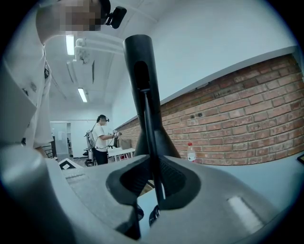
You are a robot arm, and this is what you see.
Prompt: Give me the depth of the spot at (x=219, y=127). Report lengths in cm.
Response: 42.7

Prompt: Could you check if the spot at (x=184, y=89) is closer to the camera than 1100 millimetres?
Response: Yes.

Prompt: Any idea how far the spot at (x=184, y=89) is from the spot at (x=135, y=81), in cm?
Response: 57.2

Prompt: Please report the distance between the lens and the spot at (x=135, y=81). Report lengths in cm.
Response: 10.3

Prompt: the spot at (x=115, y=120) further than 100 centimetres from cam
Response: Yes.

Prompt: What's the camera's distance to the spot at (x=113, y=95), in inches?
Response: 120.9

